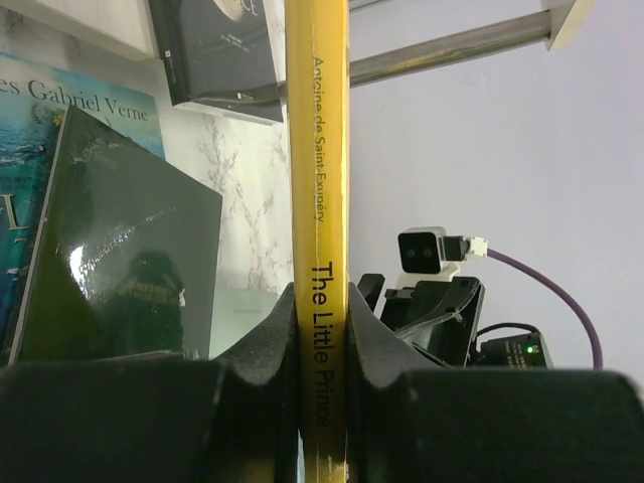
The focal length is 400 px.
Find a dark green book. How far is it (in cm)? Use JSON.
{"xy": [119, 282], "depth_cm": 24.5}
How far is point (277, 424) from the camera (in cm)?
6.2
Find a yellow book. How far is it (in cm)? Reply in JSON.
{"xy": [316, 22], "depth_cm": 8.3}
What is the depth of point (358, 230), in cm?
85.5
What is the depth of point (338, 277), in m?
0.100
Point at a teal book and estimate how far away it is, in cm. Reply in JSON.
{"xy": [36, 93], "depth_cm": 22.2}
